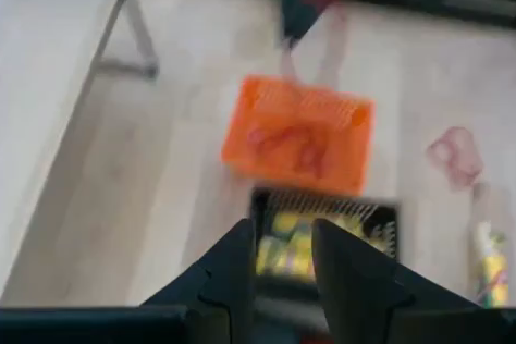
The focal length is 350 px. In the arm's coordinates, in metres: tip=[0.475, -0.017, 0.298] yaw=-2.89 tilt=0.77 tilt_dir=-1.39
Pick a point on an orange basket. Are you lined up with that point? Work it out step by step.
Orange basket: at (296, 144)
Where the gripper would land if it went straight down: (241, 297)
Offset right in the image ~ 0.066 m
Offset up in the image ~ 0.180 m
Image right, in the arm's axes = (cos(yaw), sin(yaw)) = (cos(-2.89), sin(-2.89)) = (-0.969, -0.249)
Image up, in the arm's axes = (-sin(yaw), cos(yaw)) = (0.249, -0.969)
Move = offset right * image right + offset up * image up = 0.066 * (-0.969, -0.249) + 0.180 * (0.249, -0.969) = (-0.019, -0.191) m
New position = tip + move = (0.475, -0.017) + (-0.019, -0.191) = (0.456, -0.208) m
Length of the move = sqrt((-0.019)**2 + (-0.191)**2) = 0.192 m
Lined up (within 0.02 m)? 0.192 >= 0.02, so no
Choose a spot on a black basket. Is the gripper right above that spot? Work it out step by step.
Black basket: at (272, 199)
Where the gripper would land if it went straight down: (241, 297)
Offset right in the image ~ 0.031 m
Offset up in the image ~ 0.098 m
Image right, in the arm's axes = (cos(yaw), sin(yaw)) = (cos(-2.89), sin(-2.89)) = (-0.969, -0.249)
Image up, in the arm's axes = (-sin(yaw), cos(yaw)) = (0.249, -0.969)
Move = offset right * image right + offset up * image up = 0.031 * (-0.969, -0.249) + 0.098 * (0.249, -0.969) = (-0.006, -0.103) m
New position = tip + move = (0.475, -0.017) + (-0.006, -0.103) = (0.469, -0.120) m
Length of the move = sqrt((-0.006)**2 + (-0.103)**2) = 0.103 m
Lined up (within 0.02 m)? 0.103 >= 0.02, so no
